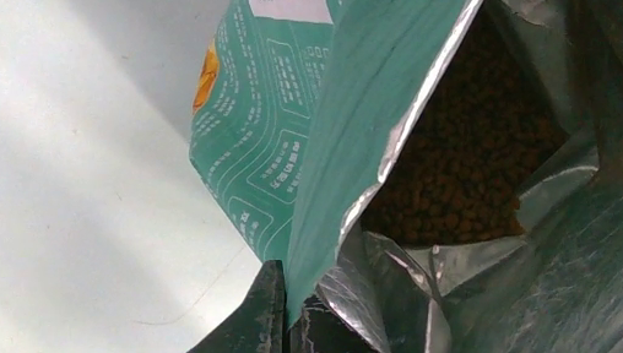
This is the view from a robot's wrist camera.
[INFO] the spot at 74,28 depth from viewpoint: 18 inches
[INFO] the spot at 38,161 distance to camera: 18 inches
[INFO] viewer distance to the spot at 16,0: 18 inches
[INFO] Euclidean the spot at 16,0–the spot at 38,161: 5 inches
